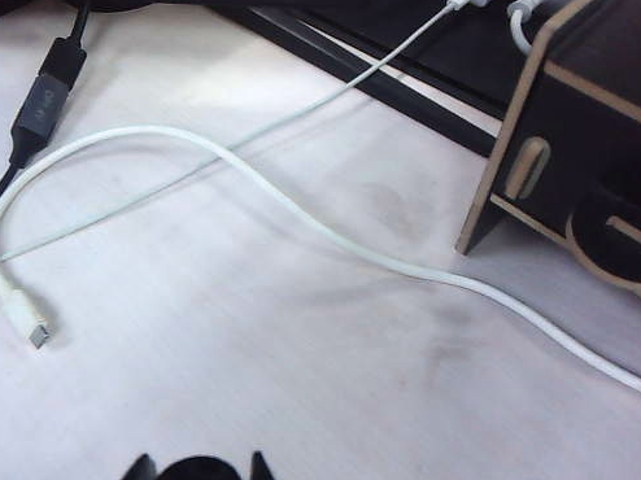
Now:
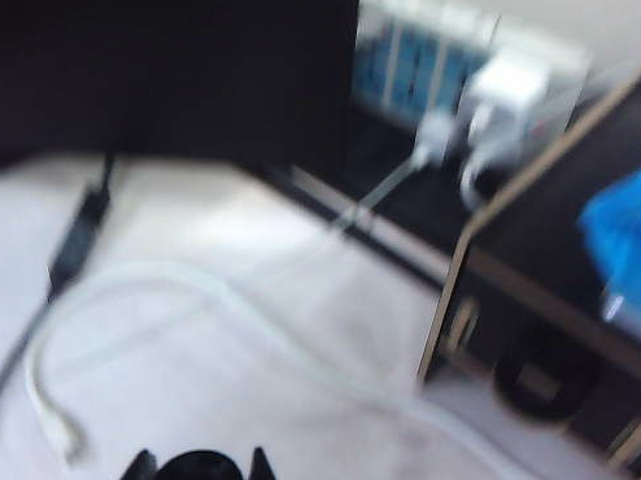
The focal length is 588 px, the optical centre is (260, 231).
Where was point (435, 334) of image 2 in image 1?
[485, 188]
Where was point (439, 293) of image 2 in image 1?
[485, 150]
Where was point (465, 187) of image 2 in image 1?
[516, 25]
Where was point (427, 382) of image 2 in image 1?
[470, 251]
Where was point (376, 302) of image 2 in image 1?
[405, 165]
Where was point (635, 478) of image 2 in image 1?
out of view
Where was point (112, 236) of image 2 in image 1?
[88, 98]
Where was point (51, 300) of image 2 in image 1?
[14, 166]
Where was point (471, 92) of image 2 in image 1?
out of view
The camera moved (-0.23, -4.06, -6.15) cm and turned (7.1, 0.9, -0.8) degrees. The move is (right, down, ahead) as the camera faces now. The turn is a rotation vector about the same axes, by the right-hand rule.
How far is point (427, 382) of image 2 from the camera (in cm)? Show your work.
Same point in image 1: (470, 251)
Lens distortion: small
Without the rotation = (470, 251) rotated by (-7.1, -0.9, 0.8) degrees = (461, 327)
Parallax in y = 327 - 382 = -55 px
Pixels from centre = 327 - 231 = 96 px
Depth = (focal length · move down - pixels from centre · move ahead) / parallax = (588 · (-4.06) - 96 · (-6.15)) / (-55) = (-2387.28 - (-590.4)) / (-55) = -1796.88 / (-55) = 32.7 cm
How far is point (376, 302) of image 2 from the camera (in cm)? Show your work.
Same point in image 1: (405, 165)
Lens distortion: small
Without the rotation = (405, 165) rotated by (-7.1, -0.9, 0.8) degrees = (395, 240)
Parallax in y = 240 - 302 = -62 px
Pixels from centre = 240 - 231 = 9 px
Depth = (focal length · move down - pixels from centre · move ahead) / parallax = (588 · (-4.06) - 9 · (-6.15)) / (-62) = (-2387.28 - (-55.35)) / (-62) = -2331.93 / (-62) = 37.6 cm
